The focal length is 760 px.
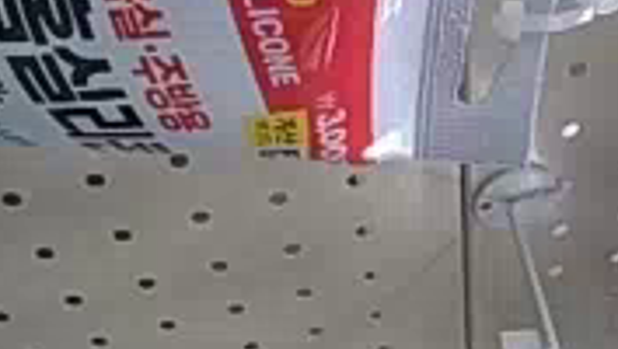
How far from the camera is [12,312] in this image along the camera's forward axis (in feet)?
0.983

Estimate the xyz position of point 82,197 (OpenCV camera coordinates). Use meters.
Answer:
(-0.078, 0.007, 0.264)

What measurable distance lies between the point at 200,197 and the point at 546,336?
0.128 meters

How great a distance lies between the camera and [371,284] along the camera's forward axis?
326 millimetres

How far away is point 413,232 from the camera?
30.7cm

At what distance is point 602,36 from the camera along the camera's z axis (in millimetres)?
253

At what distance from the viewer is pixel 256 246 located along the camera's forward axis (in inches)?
11.64

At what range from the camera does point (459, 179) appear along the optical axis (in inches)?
11.45

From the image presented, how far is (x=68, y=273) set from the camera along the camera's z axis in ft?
0.950

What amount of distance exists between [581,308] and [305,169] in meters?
0.175

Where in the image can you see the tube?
[96, 22]

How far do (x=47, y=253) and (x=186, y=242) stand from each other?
50 mm

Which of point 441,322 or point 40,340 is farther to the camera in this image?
point 441,322

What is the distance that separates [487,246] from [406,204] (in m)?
0.050

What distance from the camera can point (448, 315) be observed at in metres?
0.353

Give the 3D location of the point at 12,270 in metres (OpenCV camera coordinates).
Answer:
(-0.109, 0.035, 0.283)

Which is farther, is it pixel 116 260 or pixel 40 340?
pixel 40 340

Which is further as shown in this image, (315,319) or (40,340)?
(315,319)
